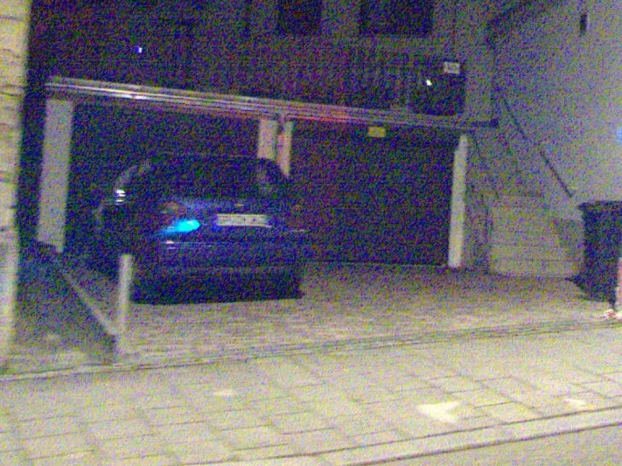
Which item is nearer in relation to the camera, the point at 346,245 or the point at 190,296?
the point at 190,296

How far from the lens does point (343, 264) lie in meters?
11.7

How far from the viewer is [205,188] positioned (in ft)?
32.0

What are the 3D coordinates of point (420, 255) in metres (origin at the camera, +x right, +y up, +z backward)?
(1.77, -0.35, -13.72)

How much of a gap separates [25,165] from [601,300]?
30.2 feet

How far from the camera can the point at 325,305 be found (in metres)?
8.17

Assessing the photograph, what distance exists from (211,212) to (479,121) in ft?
28.6

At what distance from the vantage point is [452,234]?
13.6 meters

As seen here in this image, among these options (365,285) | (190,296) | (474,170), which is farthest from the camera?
(474,170)

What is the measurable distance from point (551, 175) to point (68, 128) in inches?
273

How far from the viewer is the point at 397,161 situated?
13281mm

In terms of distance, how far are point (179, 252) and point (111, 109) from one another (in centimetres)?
496

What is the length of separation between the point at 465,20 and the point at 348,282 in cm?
903

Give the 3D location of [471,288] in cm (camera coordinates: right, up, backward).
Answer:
(179, -60, -949)

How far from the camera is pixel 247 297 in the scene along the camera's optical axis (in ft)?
27.6

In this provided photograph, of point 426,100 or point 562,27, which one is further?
point 426,100

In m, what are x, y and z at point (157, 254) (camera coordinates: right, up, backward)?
(-1.33, -0.18, -8.04)

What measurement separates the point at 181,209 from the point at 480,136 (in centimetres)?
833

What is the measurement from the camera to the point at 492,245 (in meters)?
12.0

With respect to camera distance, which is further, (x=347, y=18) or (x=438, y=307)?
(x=347, y=18)

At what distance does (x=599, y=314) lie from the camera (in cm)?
769

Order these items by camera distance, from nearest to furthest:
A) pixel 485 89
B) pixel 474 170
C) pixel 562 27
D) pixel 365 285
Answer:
pixel 365 285 → pixel 562 27 → pixel 474 170 → pixel 485 89

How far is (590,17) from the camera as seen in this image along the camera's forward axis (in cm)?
1138
